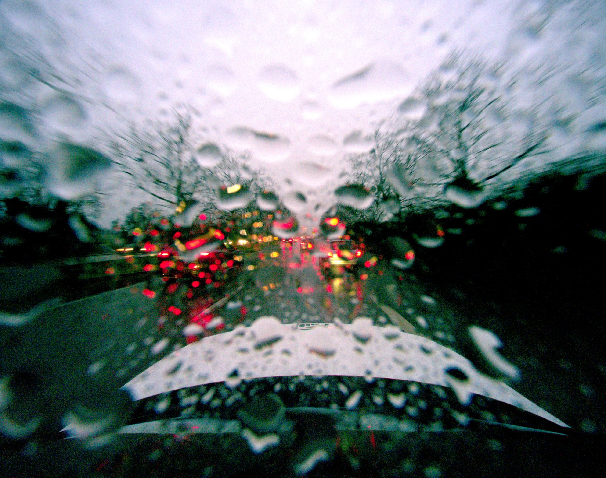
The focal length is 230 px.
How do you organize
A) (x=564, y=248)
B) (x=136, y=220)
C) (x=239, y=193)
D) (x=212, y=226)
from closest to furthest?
(x=564, y=248)
(x=239, y=193)
(x=212, y=226)
(x=136, y=220)

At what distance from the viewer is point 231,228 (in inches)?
1171

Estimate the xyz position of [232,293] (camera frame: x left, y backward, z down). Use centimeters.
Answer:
(205, -624, 150)

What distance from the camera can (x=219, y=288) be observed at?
6816mm

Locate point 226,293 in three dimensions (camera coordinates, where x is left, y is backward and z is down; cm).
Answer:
(219, -616, 150)

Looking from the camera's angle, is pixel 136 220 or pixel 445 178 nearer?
pixel 445 178

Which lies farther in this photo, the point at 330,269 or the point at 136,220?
the point at 136,220

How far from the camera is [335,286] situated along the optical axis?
30.4 ft

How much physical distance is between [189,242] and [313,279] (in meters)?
4.21

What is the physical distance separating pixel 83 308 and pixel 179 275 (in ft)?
6.62

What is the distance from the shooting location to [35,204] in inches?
1080

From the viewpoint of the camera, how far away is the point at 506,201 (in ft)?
36.7

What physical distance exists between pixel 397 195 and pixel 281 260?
105ft

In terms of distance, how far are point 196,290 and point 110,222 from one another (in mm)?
61776

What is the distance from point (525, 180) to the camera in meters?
10.7

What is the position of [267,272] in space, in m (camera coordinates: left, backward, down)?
(1.74, -9.95, 1.51)

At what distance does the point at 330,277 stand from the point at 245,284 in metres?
3.54

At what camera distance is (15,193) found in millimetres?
28445

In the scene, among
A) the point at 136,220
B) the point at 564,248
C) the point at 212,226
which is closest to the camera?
the point at 564,248

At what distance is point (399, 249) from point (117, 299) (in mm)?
18120

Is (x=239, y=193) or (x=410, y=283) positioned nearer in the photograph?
(x=410, y=283)

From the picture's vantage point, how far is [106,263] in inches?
589

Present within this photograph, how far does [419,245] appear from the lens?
18.4 meters
